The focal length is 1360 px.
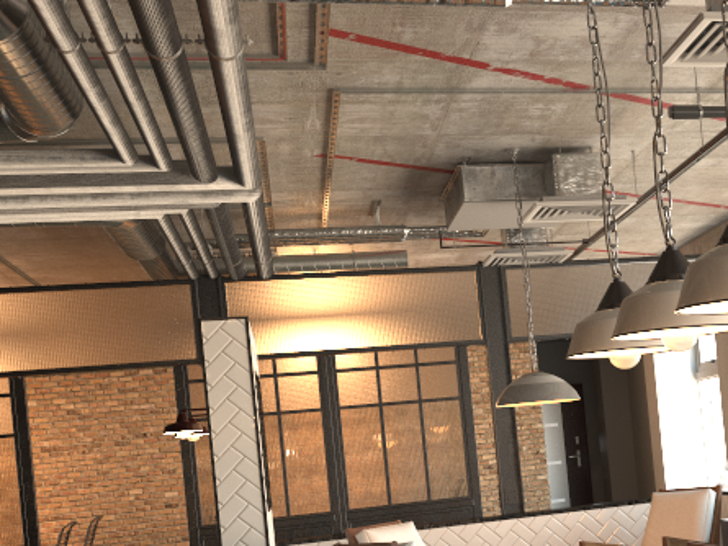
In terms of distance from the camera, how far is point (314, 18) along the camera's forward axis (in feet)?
19.8

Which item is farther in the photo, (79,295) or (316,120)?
(79,295)

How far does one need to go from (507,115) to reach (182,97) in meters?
2.48

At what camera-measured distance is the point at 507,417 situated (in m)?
10.7

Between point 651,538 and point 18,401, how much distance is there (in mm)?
4978

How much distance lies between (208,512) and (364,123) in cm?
476

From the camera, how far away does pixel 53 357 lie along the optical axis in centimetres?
1066

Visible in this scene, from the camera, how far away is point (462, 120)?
25.6 feet

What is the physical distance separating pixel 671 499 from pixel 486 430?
6275mm

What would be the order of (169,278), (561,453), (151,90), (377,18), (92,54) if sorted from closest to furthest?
(377,18), (92,54), (151,90), (169,278), (561,453)

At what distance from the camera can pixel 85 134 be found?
26.1 ft

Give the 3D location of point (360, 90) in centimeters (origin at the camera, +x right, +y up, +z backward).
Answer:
(1, 87, -711)

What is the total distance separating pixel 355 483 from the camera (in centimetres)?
1166

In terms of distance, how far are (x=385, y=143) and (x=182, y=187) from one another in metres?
1.38

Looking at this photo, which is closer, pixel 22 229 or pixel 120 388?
pixel 22 229

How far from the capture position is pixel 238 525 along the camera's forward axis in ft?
24.8

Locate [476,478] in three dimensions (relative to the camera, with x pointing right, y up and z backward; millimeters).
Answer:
(878, -1693, -11673)

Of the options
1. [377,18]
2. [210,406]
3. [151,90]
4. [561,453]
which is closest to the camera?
[377,18]

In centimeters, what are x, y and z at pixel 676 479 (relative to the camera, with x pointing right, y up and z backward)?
(314, -216, -1428)

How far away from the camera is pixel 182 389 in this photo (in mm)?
11686

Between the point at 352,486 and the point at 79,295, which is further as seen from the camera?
the point at 352,486

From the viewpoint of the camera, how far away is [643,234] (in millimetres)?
12249

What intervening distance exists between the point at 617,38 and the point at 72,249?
621cm
